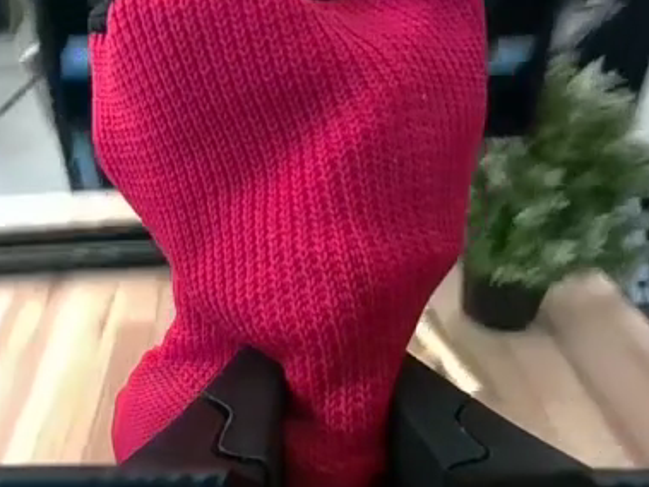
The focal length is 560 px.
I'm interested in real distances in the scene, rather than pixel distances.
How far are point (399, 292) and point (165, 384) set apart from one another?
0.048 metres

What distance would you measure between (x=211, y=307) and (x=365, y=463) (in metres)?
0.032

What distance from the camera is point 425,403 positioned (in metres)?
0.074

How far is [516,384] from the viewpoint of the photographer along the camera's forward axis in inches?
17.84

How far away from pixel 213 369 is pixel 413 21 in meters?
0.063

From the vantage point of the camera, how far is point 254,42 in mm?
76

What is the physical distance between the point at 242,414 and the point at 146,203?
0.125 ft

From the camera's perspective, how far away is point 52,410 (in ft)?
1.376

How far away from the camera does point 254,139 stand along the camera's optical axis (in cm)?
8.0

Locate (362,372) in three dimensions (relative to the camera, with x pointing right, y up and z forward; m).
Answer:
(0.005, -0.018, 0.079)

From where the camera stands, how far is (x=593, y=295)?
0.551 meters

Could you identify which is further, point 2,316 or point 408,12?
point 2,316

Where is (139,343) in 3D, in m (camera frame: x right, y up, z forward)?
(-0.168, -0.091, 0.487)

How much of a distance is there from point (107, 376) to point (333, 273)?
433 millimetres

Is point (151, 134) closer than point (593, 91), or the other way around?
point (151, 134)

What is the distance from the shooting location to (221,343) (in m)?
0.090

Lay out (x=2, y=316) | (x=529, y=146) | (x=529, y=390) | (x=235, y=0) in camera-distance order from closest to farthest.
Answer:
(x=235, y=0)
(x=529, y=146)
(x=529, y=390)
(x=2, y=316)

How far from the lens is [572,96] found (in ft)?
1.288

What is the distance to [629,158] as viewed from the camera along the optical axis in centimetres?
38.7

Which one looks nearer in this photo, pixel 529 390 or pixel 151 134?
pixel 151 134

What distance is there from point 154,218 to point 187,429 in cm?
3.7

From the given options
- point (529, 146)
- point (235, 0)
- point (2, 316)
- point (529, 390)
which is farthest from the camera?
point (2, 316)

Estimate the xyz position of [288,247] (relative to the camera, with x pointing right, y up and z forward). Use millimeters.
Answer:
(-5, -1, 79)
